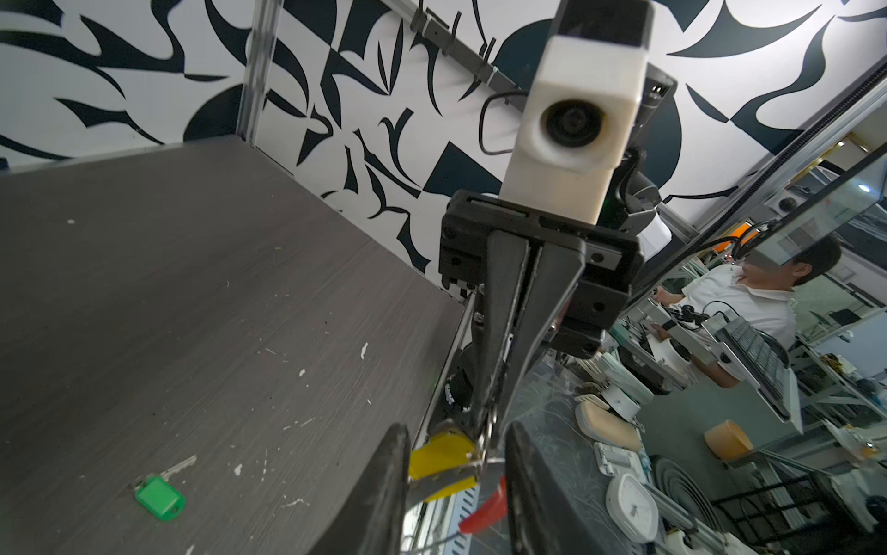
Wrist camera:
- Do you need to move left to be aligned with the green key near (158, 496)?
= yep
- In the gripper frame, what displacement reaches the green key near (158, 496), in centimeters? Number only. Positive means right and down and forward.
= -30.7, 25.8, 13.1
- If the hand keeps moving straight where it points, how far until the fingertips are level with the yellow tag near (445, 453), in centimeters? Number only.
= 1.1
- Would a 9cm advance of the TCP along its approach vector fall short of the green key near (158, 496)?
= yep
